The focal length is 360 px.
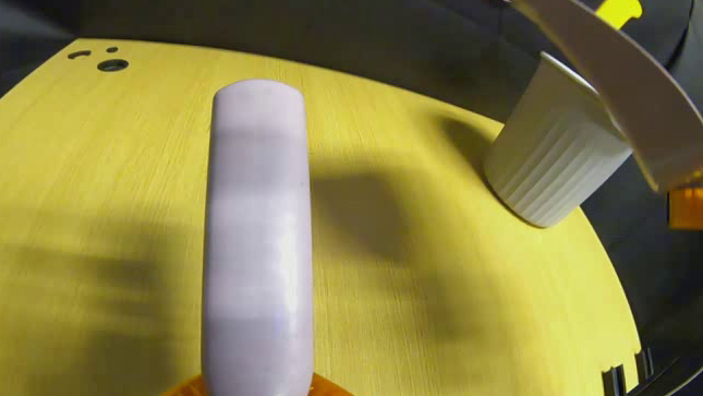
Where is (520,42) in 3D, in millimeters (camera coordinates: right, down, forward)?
(395, -375, 626)

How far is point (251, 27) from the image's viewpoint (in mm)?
567

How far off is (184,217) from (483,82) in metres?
0.72

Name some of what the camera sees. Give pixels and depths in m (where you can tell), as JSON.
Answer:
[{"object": "dustpan", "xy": [629, 83]}, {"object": "broom", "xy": [256, 253], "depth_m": 0.109}, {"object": "ribbed white garbage bin", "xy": [554, 159]}, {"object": "yellow wooden desktop", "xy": [14, 253], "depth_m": 0.187}]

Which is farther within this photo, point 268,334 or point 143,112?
point 143,112

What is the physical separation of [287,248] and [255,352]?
0.04m

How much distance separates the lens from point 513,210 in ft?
1.77

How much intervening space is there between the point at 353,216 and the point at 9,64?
2.467 ft

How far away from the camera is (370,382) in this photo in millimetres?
251

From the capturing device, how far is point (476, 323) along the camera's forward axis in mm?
342

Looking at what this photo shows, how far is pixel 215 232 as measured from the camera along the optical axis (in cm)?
10.9

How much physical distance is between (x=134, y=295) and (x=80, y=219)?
0.10 meters

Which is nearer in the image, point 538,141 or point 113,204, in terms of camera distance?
point 113,204

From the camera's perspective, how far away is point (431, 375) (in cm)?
27.6

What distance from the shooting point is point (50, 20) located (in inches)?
15.91

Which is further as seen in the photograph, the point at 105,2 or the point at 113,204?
the point at 105,2

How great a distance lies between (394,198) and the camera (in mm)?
440

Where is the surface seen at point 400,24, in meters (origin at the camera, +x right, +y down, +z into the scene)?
(0.117, -0.372, 0.595)
